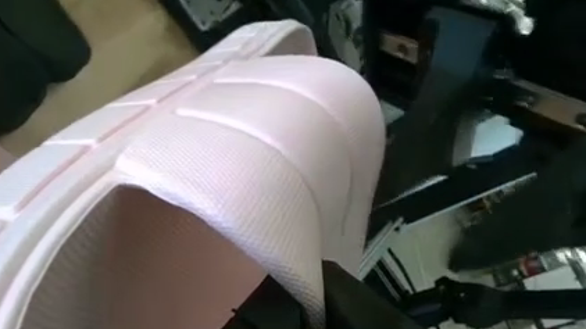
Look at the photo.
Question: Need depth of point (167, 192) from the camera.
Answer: 87 millimeters

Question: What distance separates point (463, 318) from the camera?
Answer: 787 millimeters

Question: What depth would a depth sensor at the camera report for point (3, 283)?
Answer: 78 millimeters

